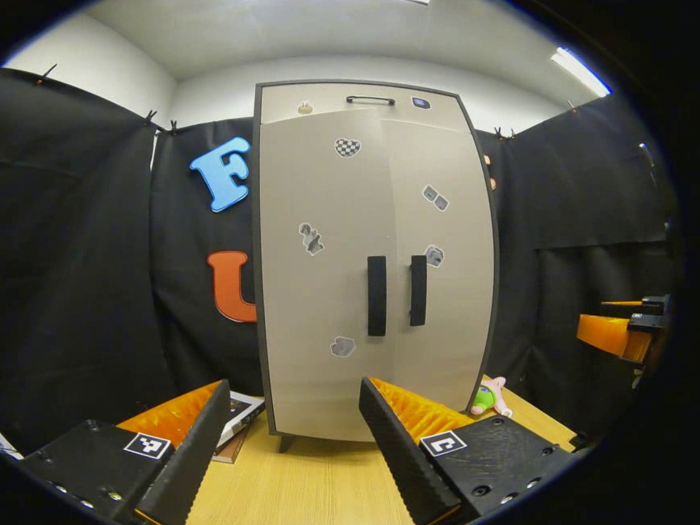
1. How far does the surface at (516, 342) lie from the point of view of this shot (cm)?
110
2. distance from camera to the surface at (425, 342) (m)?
0.44
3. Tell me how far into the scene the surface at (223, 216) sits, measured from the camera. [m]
0.87
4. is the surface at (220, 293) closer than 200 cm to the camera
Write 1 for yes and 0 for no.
1
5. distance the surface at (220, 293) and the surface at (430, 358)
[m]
0.76
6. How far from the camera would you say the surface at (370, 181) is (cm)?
40
